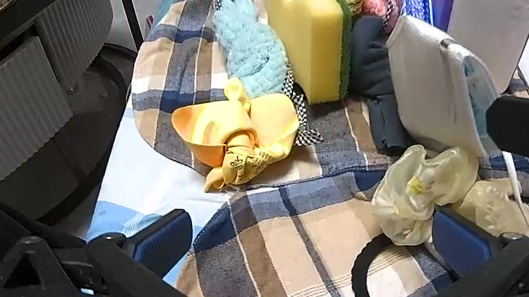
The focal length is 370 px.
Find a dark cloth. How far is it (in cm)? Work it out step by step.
Location: (371, 80)
Endpoints: (357, 18), (389, 154)
Size in the image = sqrt((389 - 357)^2 + (154 - 18)^2) = 140 px
Physical size: about 9.8 cm
Depth = focal length * physical size / size in the image = 370 * 9.8 / 140 = 25.9 cm
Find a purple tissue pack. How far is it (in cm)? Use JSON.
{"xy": [483, 1], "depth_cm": 23.5}
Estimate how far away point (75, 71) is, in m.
0.551
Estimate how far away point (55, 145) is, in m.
0.650
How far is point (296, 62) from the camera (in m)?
0.263
